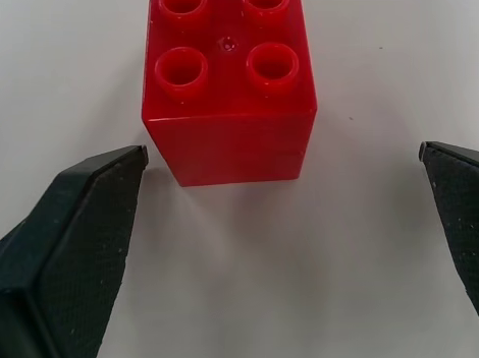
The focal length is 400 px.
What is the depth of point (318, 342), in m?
0.090
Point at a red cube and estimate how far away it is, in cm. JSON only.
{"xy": [228, 102], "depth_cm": 7.9}
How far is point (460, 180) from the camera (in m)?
0.082
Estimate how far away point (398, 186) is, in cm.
10.7
